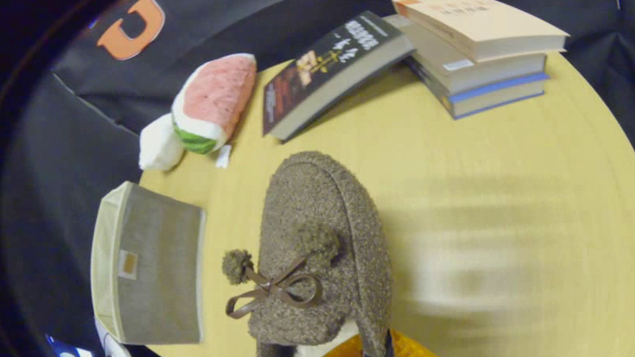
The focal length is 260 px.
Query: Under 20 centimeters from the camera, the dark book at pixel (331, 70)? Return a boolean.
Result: false
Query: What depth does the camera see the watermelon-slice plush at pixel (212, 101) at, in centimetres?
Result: 44.7 centimeters
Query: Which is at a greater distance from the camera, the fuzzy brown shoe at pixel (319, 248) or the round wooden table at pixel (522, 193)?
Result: the round wooden table
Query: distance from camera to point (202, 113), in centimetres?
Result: 43.7 centimeters
